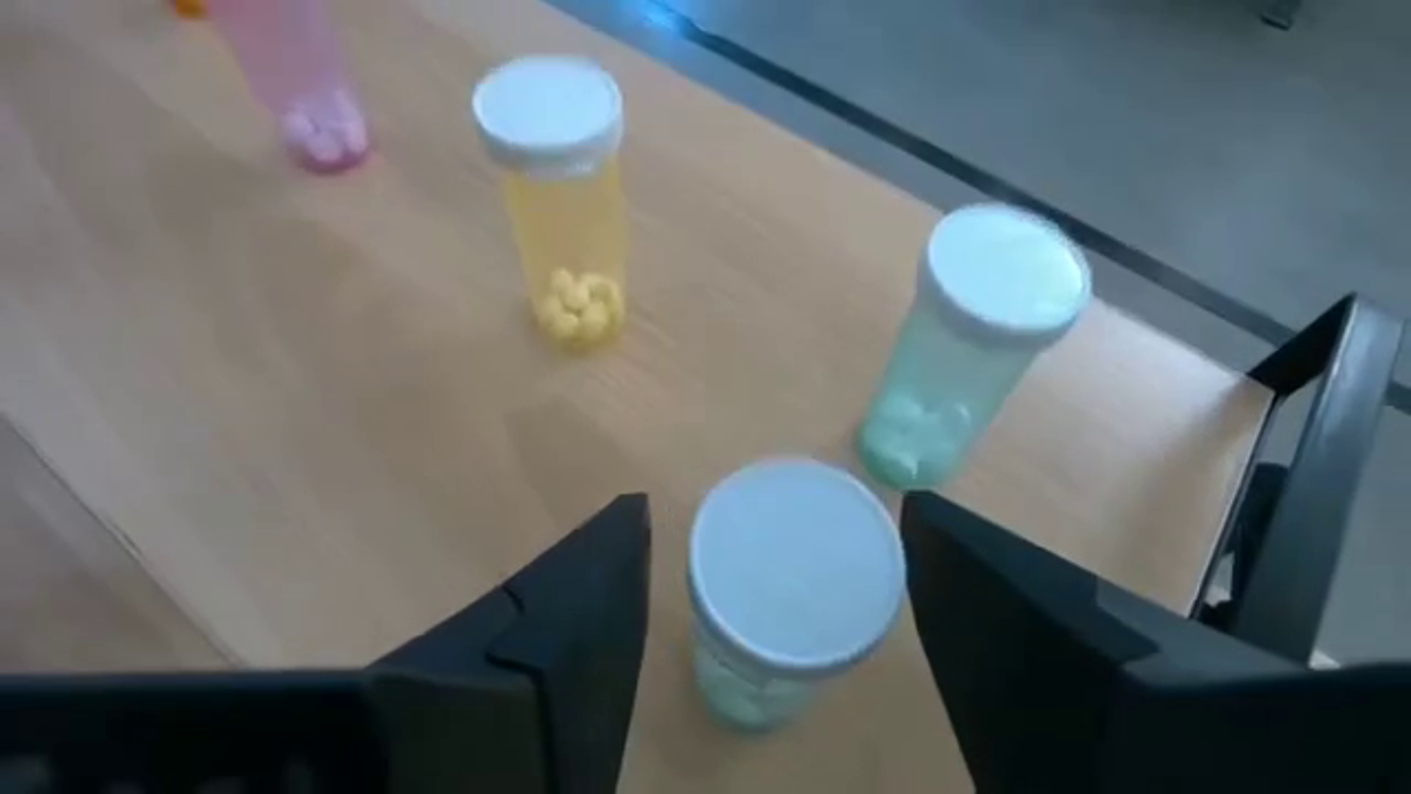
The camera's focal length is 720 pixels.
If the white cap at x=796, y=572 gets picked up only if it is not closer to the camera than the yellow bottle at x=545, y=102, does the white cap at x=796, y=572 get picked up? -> no
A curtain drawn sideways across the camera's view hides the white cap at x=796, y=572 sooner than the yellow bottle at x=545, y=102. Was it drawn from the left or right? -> right
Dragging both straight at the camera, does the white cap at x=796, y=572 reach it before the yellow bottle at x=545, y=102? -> yes
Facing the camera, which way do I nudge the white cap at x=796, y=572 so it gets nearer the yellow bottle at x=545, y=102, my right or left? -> right
